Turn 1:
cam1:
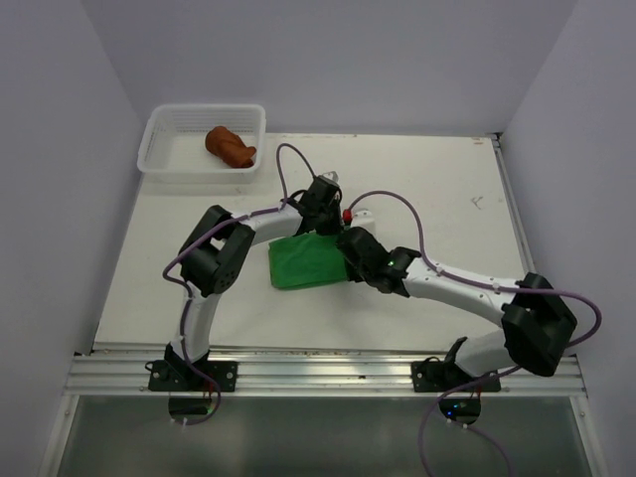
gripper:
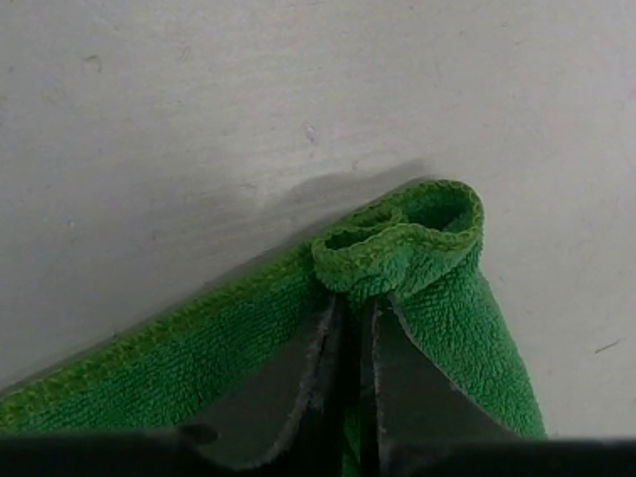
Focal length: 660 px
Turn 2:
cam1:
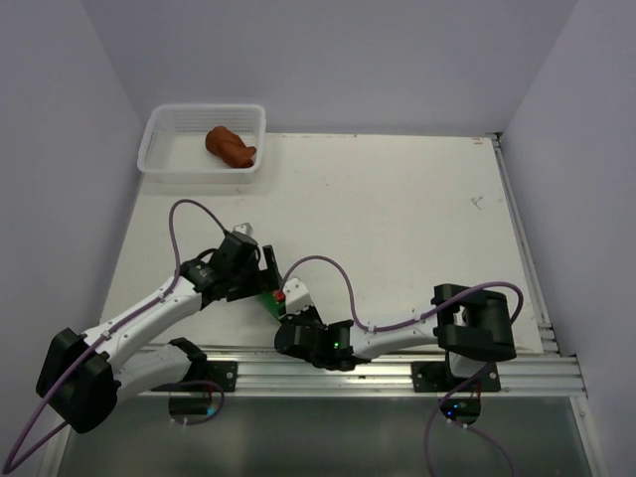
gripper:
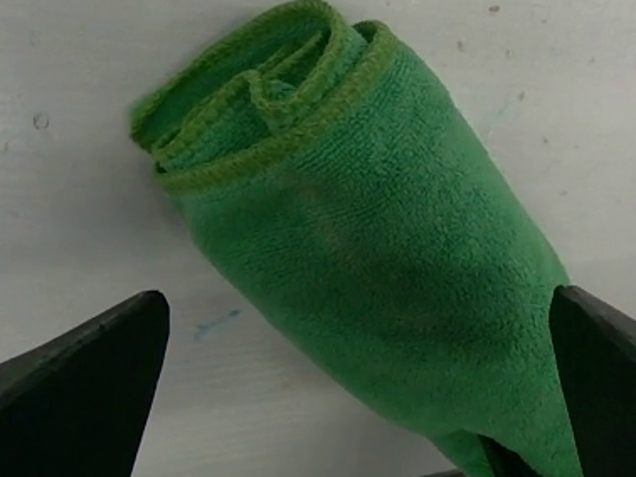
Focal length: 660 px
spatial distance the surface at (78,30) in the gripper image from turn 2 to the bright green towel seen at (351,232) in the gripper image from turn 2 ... 0.086 meters
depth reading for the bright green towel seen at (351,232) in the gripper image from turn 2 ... 0.159 meters
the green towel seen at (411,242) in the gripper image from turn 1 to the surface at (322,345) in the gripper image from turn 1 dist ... 0.042 meters
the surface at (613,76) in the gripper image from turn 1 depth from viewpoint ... 0.170 meters
